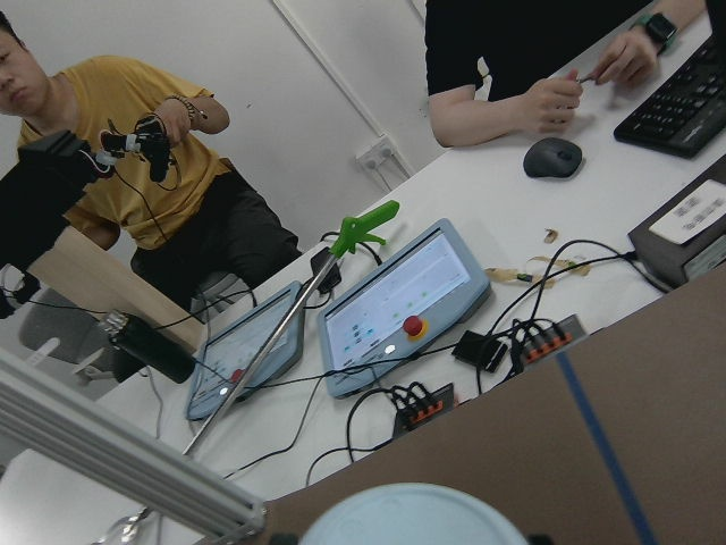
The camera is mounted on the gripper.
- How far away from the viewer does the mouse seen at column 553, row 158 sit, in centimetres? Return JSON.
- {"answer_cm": 83.1}
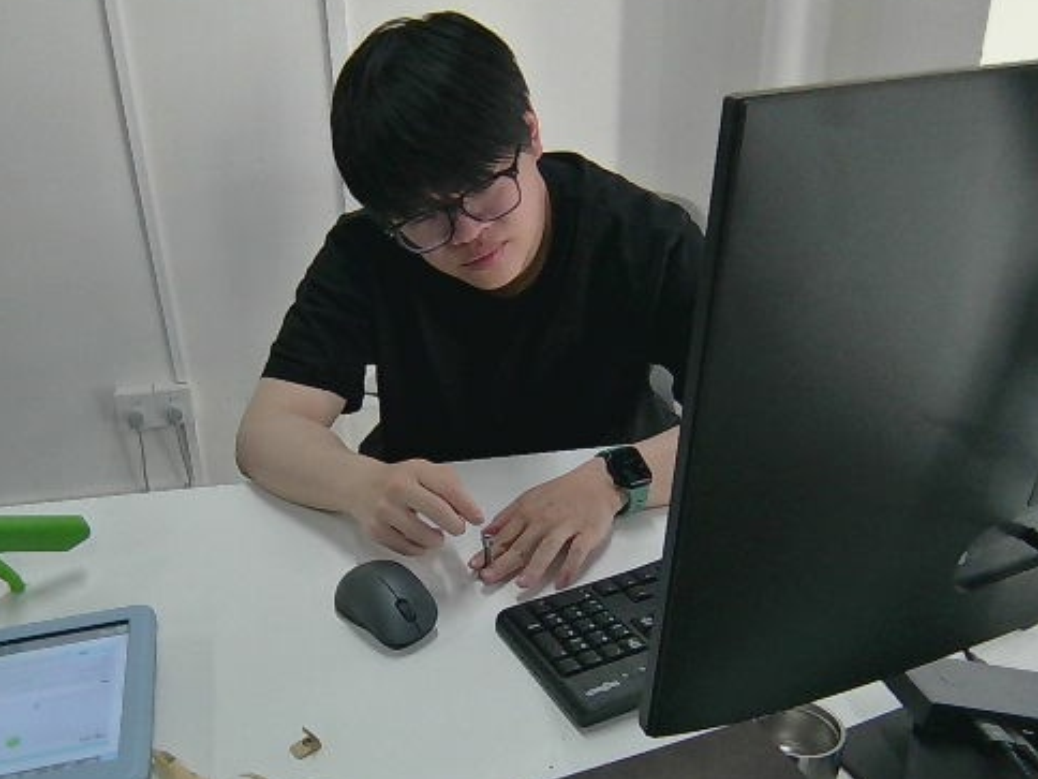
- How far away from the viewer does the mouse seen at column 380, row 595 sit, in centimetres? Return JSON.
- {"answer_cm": 82.0}
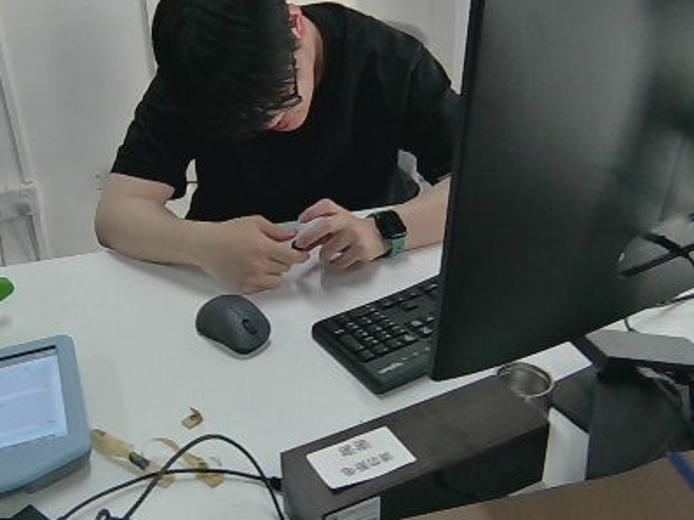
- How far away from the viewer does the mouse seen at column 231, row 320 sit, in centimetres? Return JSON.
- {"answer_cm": 95.3}
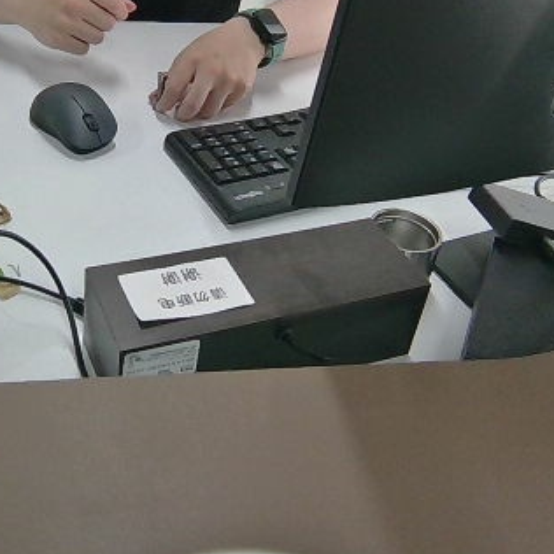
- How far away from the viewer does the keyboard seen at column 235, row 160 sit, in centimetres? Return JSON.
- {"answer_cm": 76.5}
